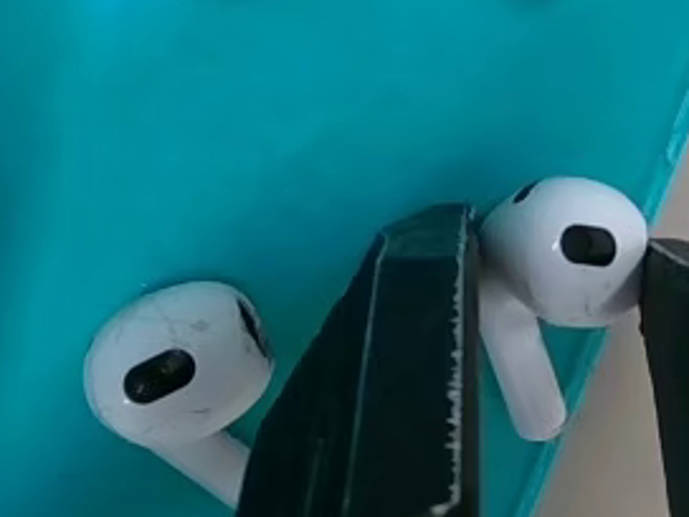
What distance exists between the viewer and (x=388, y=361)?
0.071m

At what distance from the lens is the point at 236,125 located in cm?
10.1

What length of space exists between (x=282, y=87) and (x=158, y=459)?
0.146ft

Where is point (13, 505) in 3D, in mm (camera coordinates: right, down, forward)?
(-35, 26, 115)

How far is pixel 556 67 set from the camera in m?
0.100

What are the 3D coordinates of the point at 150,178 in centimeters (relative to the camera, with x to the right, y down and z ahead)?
(-1.9, -0.8, 10.2)

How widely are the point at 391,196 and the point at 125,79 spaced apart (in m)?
0.029

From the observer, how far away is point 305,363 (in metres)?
0.074

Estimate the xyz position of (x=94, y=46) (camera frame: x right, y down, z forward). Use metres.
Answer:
(-0.023, -0.020, 0.096)

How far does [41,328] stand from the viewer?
10.8 centimetres

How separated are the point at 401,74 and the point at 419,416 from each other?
0.146 feet

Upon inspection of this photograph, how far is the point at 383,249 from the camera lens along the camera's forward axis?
0.286 ft

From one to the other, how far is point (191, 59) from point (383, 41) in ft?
0.061

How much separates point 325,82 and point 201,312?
26 millimetres

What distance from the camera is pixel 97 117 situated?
99 mm

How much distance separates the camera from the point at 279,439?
0.223 ft

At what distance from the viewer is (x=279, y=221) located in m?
0.106
